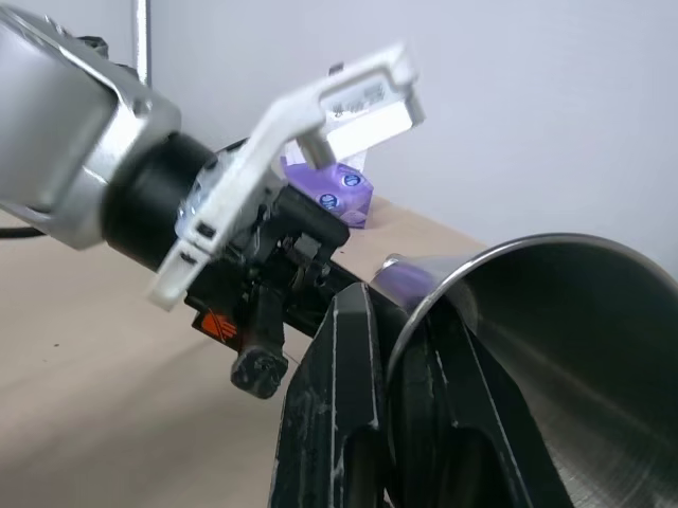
point (571, 355) further from lens than point (198, 179)
Nope
When you look at this picture and think about how far things are from the camera, which would you say is nearer, point (637, 395) or point (123, 103)?
Point (637, 395)
Report the point-to-point distance between point (123, 103) and the metal cup seen at (561, 350).
14.3 cm
point (322, 251) or the metal cup seen at (561, 350) nearer to camera
The metal cup seen at (561, 350)
